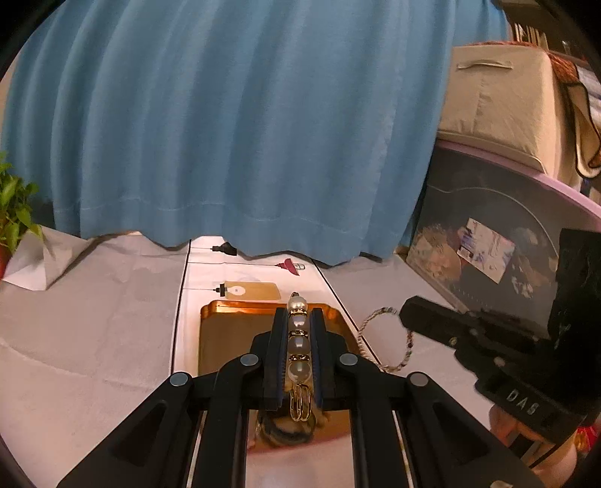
Q: Where along the depth axis is the surface at (385, 203), counting from the camera?
a: 12 inches
b: 24 inches
A: b
Q: Can you measure the surface at (339, 295) to the surface at (385, 203)?
a: 2 inches
b: 12 inches
c: 5 inches
d: 25 inches
A: b
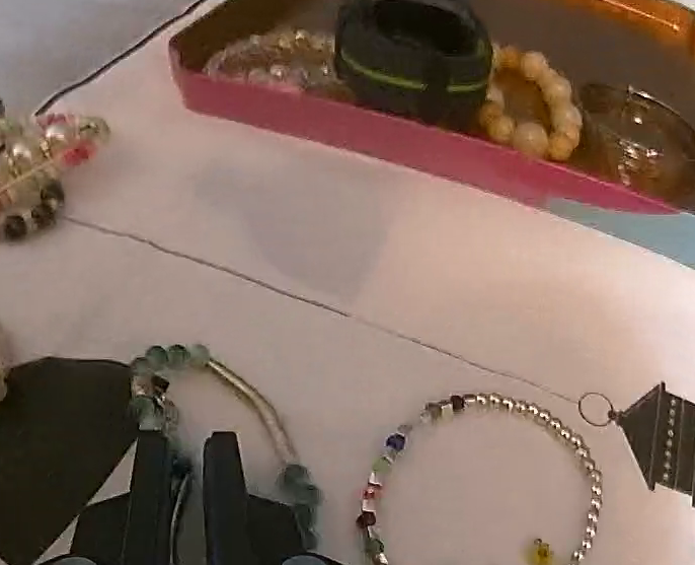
Q: Where along the depth axis is the surface at (653, 366), counting from the camera?
a: 1 inch
b: 6 inches
c: 2 inches
d: 4 inches
A: b
Q: Can you measure the surface at (197, 24) to the surface at (237, 314)?
a: 6 inches
b: 26 inches
c: 54 inches
d: 13 inches
A: a
